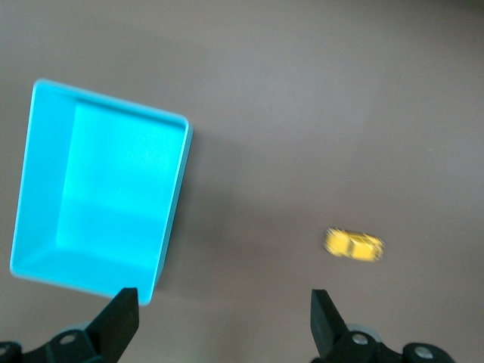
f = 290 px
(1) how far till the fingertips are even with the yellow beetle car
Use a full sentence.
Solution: Moving straight along its axis, the tool tip reaches the level of the yellow beetle car after 37.2 centimeters.
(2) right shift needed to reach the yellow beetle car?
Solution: yes
